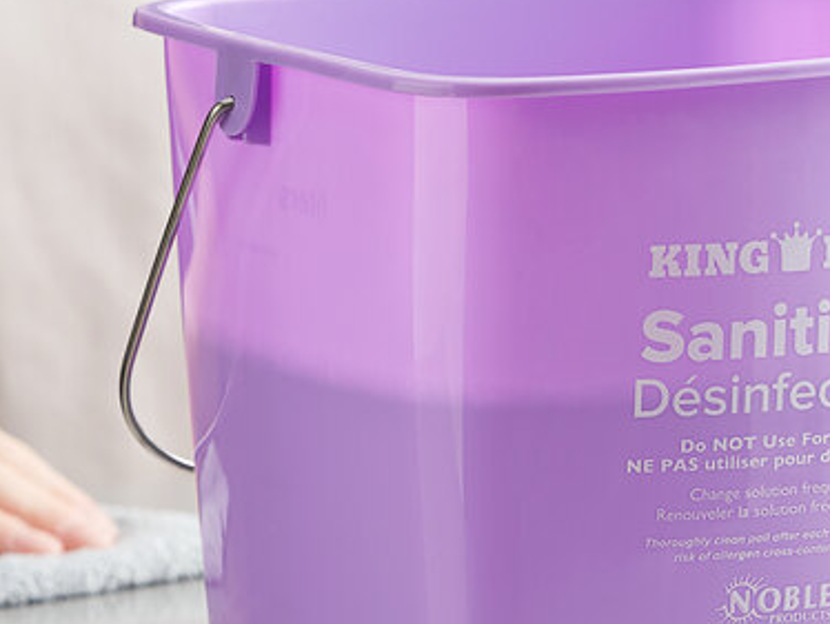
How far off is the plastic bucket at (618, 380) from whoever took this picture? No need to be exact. 98 centimeters or so.
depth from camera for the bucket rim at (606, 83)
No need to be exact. I'd say 97 centimeters.
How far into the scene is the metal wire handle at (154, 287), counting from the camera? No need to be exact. Around 109 centimeters.
